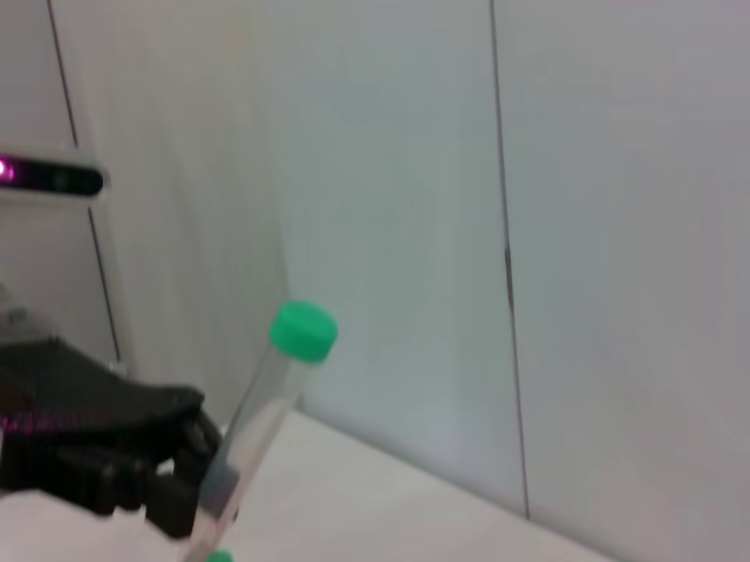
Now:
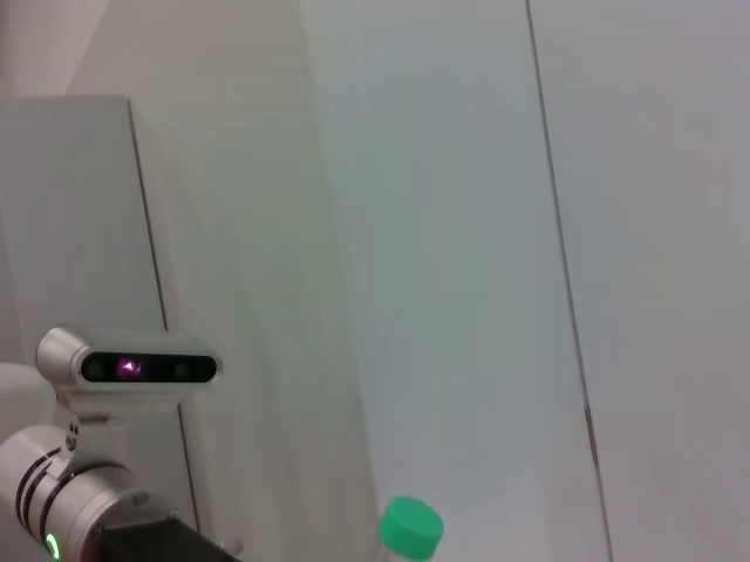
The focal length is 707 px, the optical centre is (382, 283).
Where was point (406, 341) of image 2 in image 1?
[329, 188]
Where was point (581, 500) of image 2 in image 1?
[495, 345]
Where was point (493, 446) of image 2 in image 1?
[414, 295]
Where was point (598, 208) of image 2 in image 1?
[535, 37]
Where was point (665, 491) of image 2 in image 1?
[576, 333]
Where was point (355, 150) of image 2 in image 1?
out of view
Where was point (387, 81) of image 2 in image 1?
out of view
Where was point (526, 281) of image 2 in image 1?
[455, 121]
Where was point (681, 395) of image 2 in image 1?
[601, 238]
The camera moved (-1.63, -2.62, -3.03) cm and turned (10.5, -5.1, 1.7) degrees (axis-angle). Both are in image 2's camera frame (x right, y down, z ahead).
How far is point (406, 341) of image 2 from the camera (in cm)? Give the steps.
In image 1: (329, 188)
Lens distortion: small
Without the rotation = (329, 188) rotated by (-10.5, 5.1, -1.7) degrees = (392, 319)
Disparity in y = 319 − 341 = -22 px
Pixels from centre = 319 − 283 = 36 px
Depth = (focal length × move down − pixels from centre × move ahead) / disparity = (707 × (-2.62) − 36 × (-3.03)) / (-22) = (-1852.34 − (-109.08)) / (-22) = -1743.26 / (-22) = 79.2 cm
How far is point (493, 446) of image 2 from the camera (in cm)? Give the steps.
In image 1: (414, 295)
Lens distortion: small
Without the rotation = (414, 295) rotated by (-10.5, 5.1, -1.7) degrees = (481, 425)
Disparity in y = 425 − 446 = -21 px
Pixels from centre = 425 − 283 = 142 px
Depth = (focal length × move down − pixels from centre × move ahead) / disparity = (707 × (-2.62) − 142 × (-3.03)) / (-21) = (-1852.34 − (-430.26)) / (-21) = -1422.08 / (-21) = 67.7 cm
